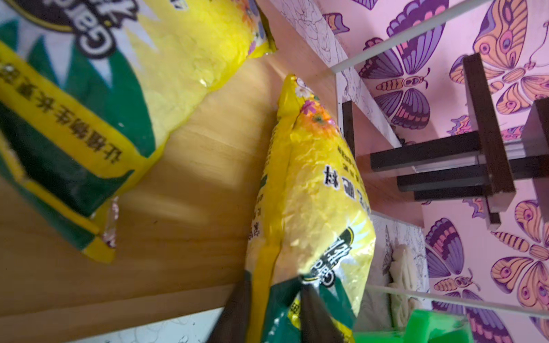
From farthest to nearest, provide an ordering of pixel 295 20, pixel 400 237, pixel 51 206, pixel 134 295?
pixel 400 237 > pixel 295 20 > pixel 134 295 > pixel 51 206

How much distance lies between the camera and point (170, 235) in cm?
9.4

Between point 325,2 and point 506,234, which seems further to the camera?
point 506,234

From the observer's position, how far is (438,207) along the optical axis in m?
0.724

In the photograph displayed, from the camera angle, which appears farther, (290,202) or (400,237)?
(400,237)

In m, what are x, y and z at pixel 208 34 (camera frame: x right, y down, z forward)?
(-0.027, -0.053, 0.094)

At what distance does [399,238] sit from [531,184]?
0.448 m

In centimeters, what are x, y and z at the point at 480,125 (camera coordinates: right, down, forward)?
(21.2, -4.4, 23.2)

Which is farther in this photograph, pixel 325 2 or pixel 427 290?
pixel 427 290

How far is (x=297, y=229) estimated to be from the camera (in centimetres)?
9.5

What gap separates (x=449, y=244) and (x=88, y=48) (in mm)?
870

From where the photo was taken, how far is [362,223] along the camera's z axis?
0.364 ft

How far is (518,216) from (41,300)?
2.919ft

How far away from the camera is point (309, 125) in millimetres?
121

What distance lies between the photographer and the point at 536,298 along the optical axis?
1.780 ft

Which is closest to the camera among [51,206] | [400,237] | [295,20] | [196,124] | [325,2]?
[51,206]

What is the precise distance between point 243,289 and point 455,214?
2.719ft

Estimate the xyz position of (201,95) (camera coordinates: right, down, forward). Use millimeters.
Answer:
(-31, -30, 96)

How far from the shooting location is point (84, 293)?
0.072 meters

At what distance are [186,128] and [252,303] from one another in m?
0.072

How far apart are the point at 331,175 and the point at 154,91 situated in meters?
0.080

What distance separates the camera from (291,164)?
0.359 feet

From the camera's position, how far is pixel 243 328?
0.071 m
